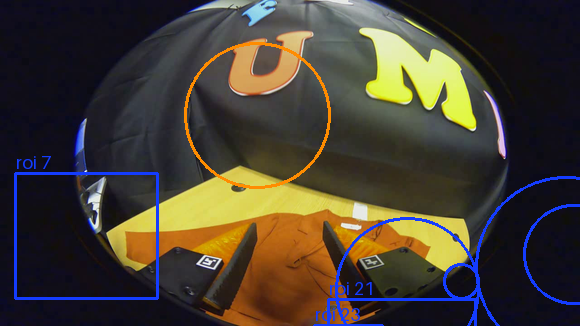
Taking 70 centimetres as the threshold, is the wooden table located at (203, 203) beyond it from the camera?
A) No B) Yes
A)
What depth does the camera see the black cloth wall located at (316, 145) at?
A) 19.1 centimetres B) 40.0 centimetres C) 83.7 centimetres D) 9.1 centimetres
B)
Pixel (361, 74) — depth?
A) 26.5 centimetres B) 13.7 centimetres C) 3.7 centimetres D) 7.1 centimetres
A)
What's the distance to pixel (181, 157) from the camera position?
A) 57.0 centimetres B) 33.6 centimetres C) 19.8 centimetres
A)
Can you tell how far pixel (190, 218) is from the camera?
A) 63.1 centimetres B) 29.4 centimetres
B)
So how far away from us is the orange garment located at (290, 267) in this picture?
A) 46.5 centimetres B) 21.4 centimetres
B)
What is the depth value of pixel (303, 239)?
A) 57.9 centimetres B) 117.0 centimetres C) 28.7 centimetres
C)
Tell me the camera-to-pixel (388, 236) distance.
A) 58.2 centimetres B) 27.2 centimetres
B)
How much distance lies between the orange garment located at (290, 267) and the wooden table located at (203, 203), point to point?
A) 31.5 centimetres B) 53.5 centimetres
A)
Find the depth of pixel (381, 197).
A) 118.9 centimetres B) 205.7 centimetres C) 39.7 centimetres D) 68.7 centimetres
C)
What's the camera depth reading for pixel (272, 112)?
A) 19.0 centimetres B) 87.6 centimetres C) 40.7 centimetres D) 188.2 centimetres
C)
